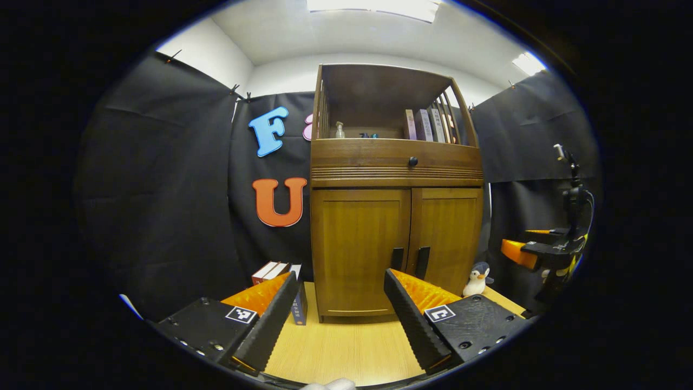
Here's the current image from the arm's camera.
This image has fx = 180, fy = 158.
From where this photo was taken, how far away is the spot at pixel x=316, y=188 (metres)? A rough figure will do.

0.44 m

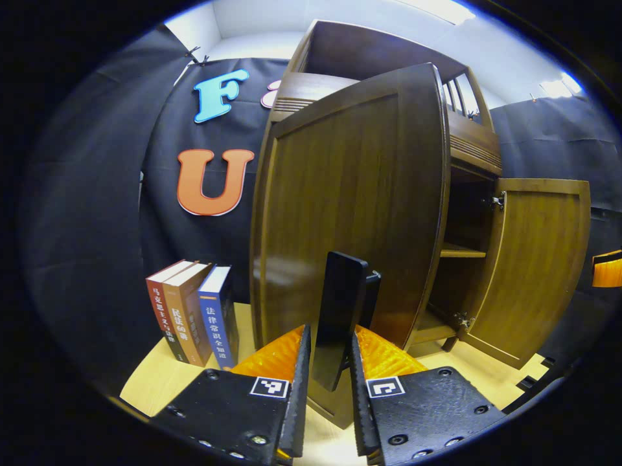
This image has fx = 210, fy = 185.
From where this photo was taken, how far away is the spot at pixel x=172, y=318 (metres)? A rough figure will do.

0.31 m

